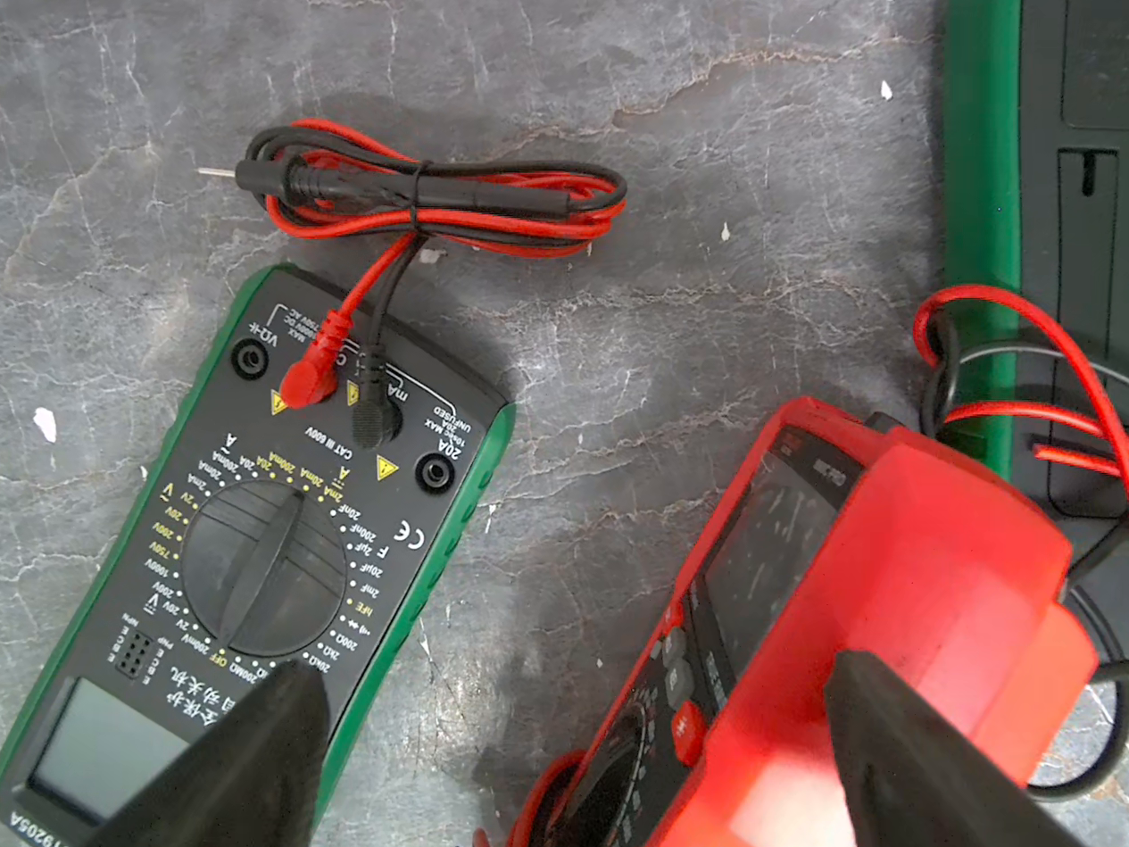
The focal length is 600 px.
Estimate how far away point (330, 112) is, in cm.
17.4
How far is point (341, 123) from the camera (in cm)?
17.4
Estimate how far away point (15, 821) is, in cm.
16.4
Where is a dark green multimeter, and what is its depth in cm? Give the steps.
Pixel: (288, 535)
Opposite edges: (121, 535), (384, 673)
Span in pixels = sqrt((384 - 121)**2 + (673 - 535)**2) = 297 px
Physical span ~ 7.8 cm
Depth = focal length * physical span / span in pixels = 600 * 7.8 / 297 = 15.8 cm
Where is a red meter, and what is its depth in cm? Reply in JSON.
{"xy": [866, 543], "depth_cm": 9.8}
